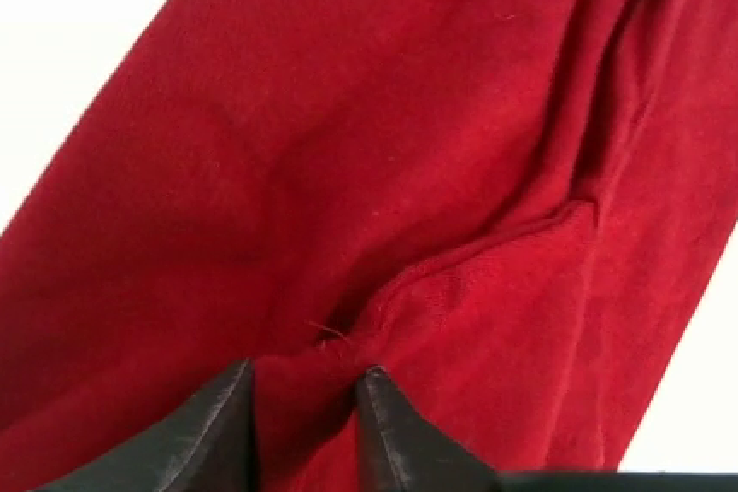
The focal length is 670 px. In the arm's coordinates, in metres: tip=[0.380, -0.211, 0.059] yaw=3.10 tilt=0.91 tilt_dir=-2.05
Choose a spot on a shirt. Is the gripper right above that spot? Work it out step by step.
Shirt: pixel (371, 139)
Spot straight below the gripper: (283, 370)
Gap right in the image: about 0.028 m
Gap up in the image: about 0.057 m
Image right, in the arm's axes = (cos(yaw), sin(yaw)) = (cos(3.10), sin(3.10)) = (-0.999, 0.042)
Image up, in the arm's axes = (-sin(yaw), cos(yaw)) = (-0.042, -0.999)
Move = gap right * image right + gap up * image up = 0.028 * (-0.999, 0.042) + 0.057 * (-0.042, -0.999) = (-0.030, -0.056) m
New position = tip + move = (0.380, -0.211) + (-0.030, -0.056) = (0.350, -0.267) m
Distance to move = sqrt((-0.030)^2 + (-0.056)^2) = 0.064 m
Lined up (within 0.02 m)? 0.064 >= 0.02, so no
